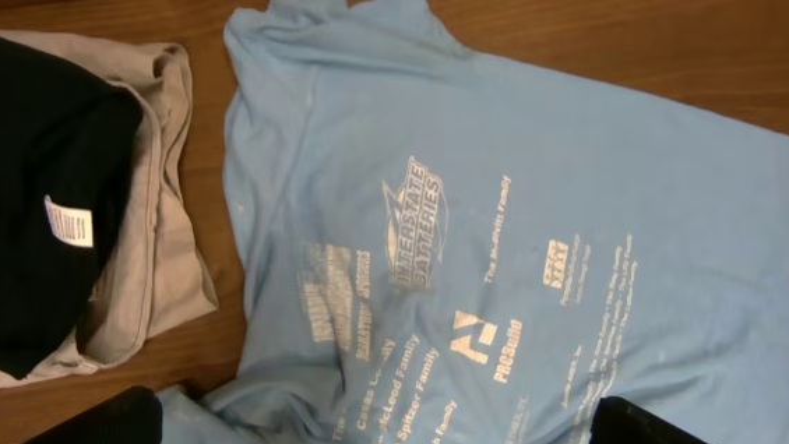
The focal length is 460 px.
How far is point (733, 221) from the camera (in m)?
0.420
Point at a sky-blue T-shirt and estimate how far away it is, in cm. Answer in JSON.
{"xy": [531, 238], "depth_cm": 41.1}
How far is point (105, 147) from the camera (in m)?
0.305
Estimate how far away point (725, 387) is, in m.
0.412
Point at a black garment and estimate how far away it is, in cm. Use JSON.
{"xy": [34, 124], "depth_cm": 29.9}
